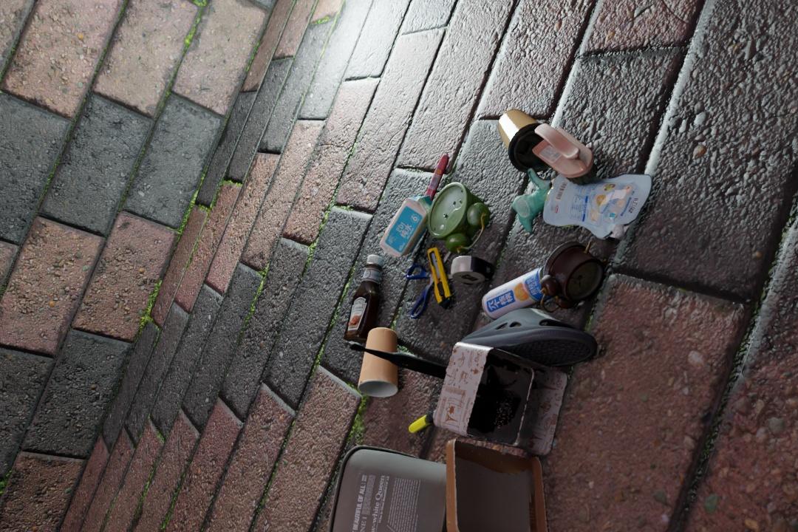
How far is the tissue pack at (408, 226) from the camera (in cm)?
140.7
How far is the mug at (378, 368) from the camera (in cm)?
134.9
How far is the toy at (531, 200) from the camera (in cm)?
118.0
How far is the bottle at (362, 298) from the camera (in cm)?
149.1
